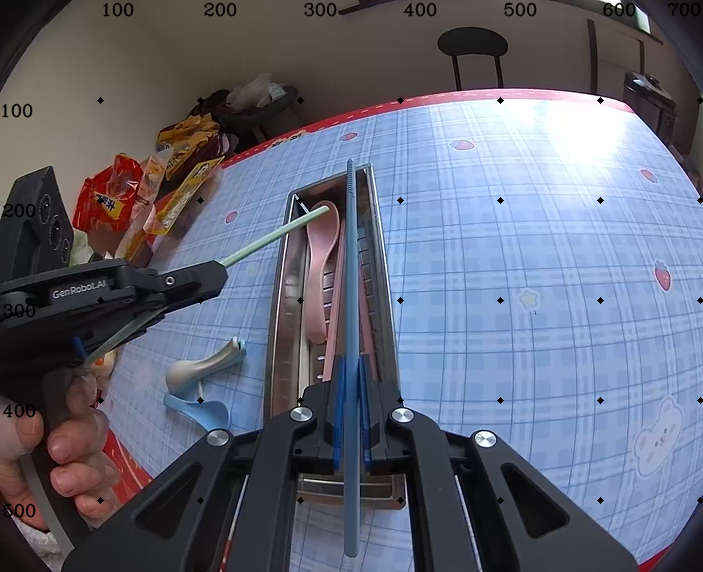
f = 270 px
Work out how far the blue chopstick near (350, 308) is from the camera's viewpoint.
The depth is 130 mm.
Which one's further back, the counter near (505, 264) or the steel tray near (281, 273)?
The steel tray is deeper.
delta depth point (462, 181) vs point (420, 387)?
That's about 70 mm.
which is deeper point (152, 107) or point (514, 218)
My answer is point (152, 107).
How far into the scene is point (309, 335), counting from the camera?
Around 223 mm.
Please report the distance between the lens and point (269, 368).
Estimated at 189 mm.
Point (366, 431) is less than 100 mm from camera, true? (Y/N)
Y
